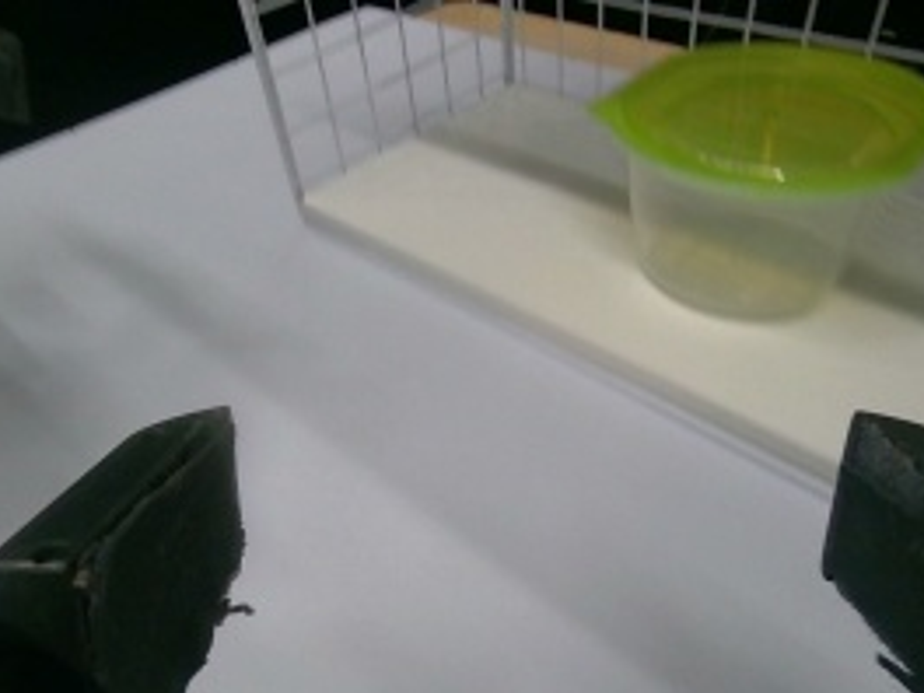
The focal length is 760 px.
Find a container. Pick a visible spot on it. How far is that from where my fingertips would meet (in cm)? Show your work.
Where the fingertips would meet: pixel (517, 463), depth ~ 11.2 cm
Container: pixel (775, 131), depth ~ 25.2 cm
Ahead = object depth - fingertip depth = 25.2 - 11.2 = 14.0 cm
Right of the fingertips ~ 9.7 cm
Down from the fingertips ~ -10.2 cm
Distance = sqrt(ahead**2 + right**2 + down**2) = sqrt(14.0**2 + 9.7**2 + (-10.2)**2) = 19.9 cm
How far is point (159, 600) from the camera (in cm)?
7.3
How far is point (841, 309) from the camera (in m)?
0.269
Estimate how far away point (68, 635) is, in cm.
6.3
